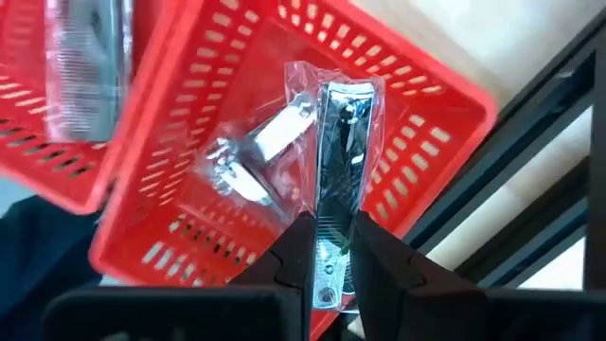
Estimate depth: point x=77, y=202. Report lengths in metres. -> Estimated at 0.130 m.
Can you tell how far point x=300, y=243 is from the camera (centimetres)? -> Roughly 7.8 cm from the viewpoint.
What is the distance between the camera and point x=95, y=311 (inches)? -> Estimated at 1.4 in.
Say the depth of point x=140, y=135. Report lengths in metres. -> About 0.118 m from the camera.
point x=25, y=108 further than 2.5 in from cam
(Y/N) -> Y
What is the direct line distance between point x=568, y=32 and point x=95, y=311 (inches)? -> 7.9 in
